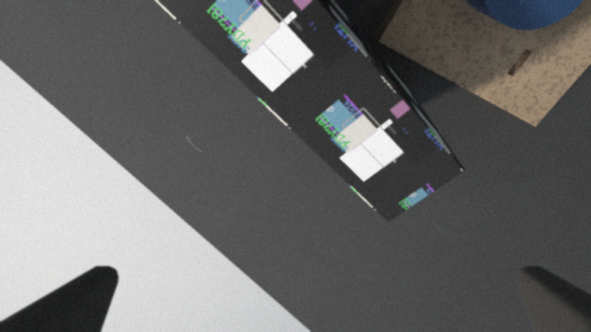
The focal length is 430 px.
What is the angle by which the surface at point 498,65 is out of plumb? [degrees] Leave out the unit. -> 90
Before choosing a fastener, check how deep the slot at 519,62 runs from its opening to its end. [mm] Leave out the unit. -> 5
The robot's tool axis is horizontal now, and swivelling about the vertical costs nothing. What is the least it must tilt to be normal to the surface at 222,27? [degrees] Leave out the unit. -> 90
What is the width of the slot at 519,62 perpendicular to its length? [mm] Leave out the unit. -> 4
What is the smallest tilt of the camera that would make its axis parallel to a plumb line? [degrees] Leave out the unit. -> 31
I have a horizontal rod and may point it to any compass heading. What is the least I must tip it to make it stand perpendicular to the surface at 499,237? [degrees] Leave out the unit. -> 90
